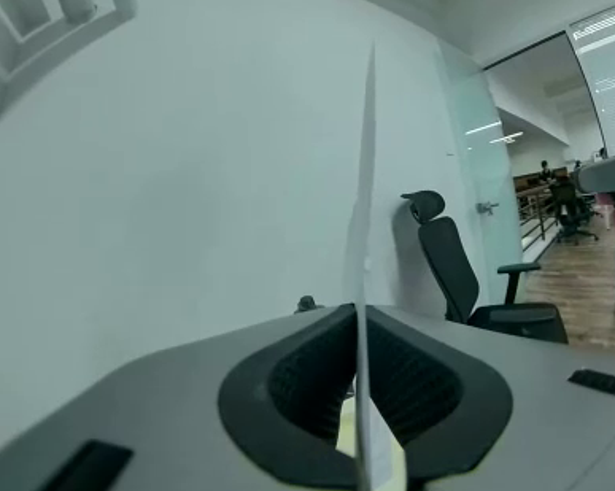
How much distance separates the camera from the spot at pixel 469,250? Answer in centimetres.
It's roughly 150.7 cm from the lens.

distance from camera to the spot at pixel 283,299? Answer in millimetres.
Close to 1001 mm.

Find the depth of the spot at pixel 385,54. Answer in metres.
It's about 1.195 m away.

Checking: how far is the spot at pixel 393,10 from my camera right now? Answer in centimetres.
Maybe 123.8 cm.

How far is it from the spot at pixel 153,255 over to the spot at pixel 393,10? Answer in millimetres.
Roughly 2271 mm.

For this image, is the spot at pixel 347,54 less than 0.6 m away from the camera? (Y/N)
N

